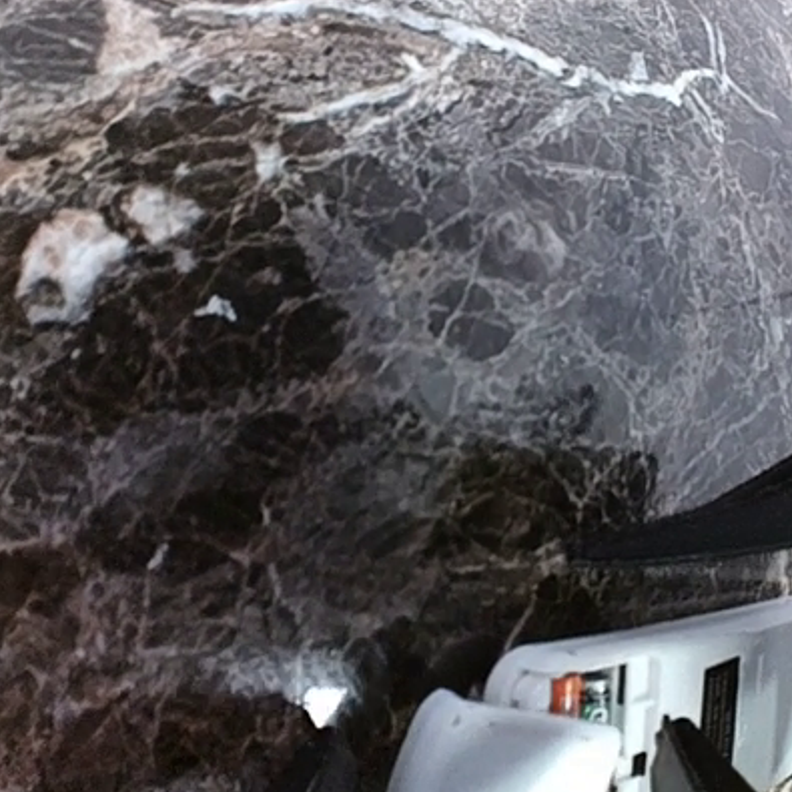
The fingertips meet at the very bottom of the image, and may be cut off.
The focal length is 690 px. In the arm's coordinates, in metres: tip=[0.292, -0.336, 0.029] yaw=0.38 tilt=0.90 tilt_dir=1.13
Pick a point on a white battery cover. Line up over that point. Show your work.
White battery cover: pixel (486, 790)
Where the gripper would land: (475, 744)
Error right in the picture: about -0.001 m
Error up in the picture: about -0.007 m
Picture right, in the arm's axes = (cos(yaw), sin(yaw)) = (cos(0.38), sin(0.38)) = (0.929, 0.371)
Picture up, in the arm's axes = (-sin(yaw), cos(yaw)) = (-0.371, 0.929)
Move = error right * picture right + error up * picture up = -0.001 * (0.929, 0.371) + (-0.007) * (-0.371, 0.929) = (0.002, -0.007) m
New position = tip + move = (0.292, -0.336) + (0.002, -0.007) = (0.294, -0.343) m
Distance to move = sqrt(0.002^2 + (-0.007)^2) = 0.007 m
Already lined up (within 0.02 m)? 0.007 < 0.02, so yes
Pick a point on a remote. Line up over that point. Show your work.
Remote: pixel (746, 682)
Where the gripper would land: (475, 744)
Error right in the picture: about 0.084 m
Error up in the picture: about -0.010 m (measured in the arm's xy plane; from this camera angle, the point appears above the landing spot)
Picture right, in the arm's axes = (cos(yaw), sin(yaw)) = (cos(0.38), sin(0.38)) = (0.929, 0.371)
Picture up, in the arm's axes = (-sin(yaw), cos(yaw)) = (-0.371, 0.929)
Move = error right * picture right + error up * picture up = 0.084 * (0.929, 0.371) + (-0.010) * (-0.371, 0.929) = (0.082, 0.022) m
New position = tip + move = (0.292, -0.336) + (0.082, 0.022) = (0.374, -0.314) m
Distance to move = sqrt(0.082^2 + 0.022^2) = 0.085 m
Already lined up (within 0.02 m)? 0.085 >= 0.02, so no
